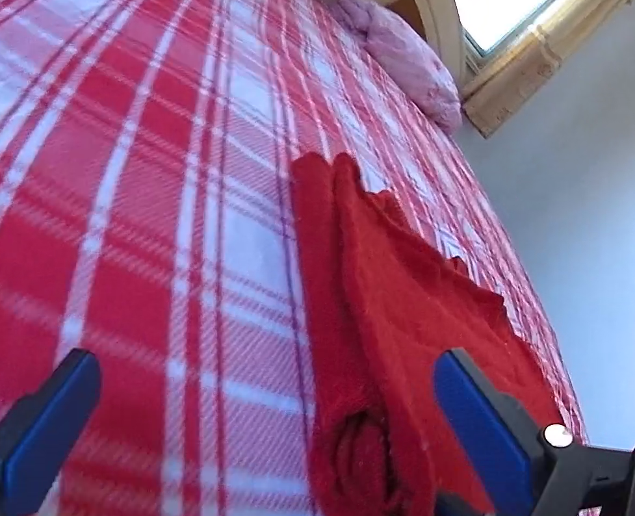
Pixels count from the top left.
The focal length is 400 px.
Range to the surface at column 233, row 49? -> Maybe 348 millimetres.
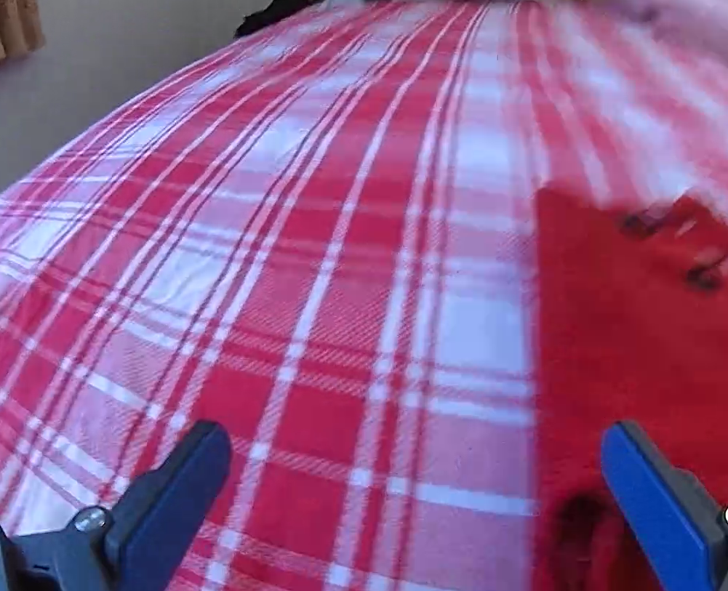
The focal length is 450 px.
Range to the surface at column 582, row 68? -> Maybe 513 millimetres.
